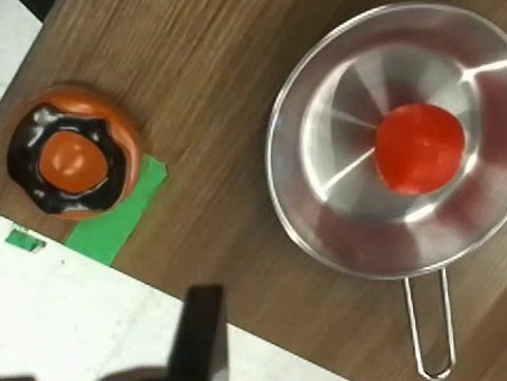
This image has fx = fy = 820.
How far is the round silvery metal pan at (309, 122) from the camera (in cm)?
39.2
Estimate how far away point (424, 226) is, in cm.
42.6
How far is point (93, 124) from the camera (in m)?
0.349
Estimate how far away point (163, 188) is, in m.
0.396
